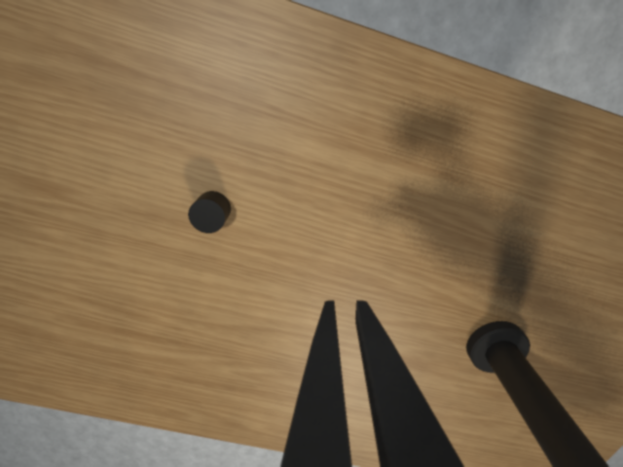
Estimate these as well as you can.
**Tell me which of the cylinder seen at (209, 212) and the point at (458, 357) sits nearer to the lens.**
The cylinder seen at (209, 212), by the look of it.

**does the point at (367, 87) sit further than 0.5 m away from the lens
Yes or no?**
No.

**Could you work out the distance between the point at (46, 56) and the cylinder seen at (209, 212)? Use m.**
I get 0.24 m.

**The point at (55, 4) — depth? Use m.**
About 0.35 m from the camera.

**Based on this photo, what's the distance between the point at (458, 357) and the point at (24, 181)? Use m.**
The distance is about 0.67 m.

